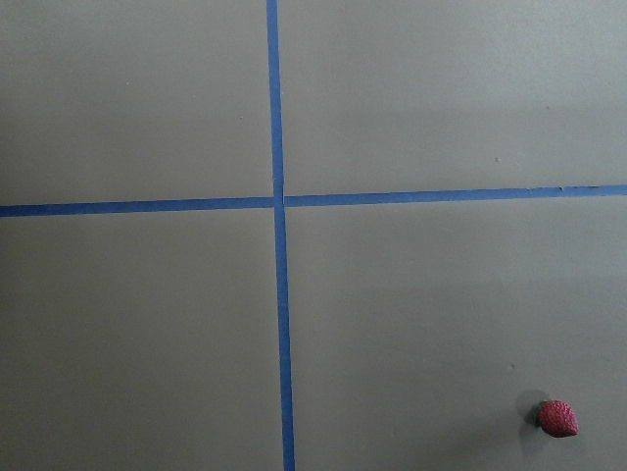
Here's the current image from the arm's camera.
Camera-to-point at 537,93 range?
[a] 35.3 in
[b] 17.1 in
b
Compute the depth of the point at 480,356 in camera coordinates.
[a] 9.9 in
[b] 27.0 in
[c] 16.3 in
c
I'd like the distance from the camera to the point at 326,69.
[a] 23.9 in
[b] 11.6 in
[c] 16.7 in
[d] 8.1 in
c
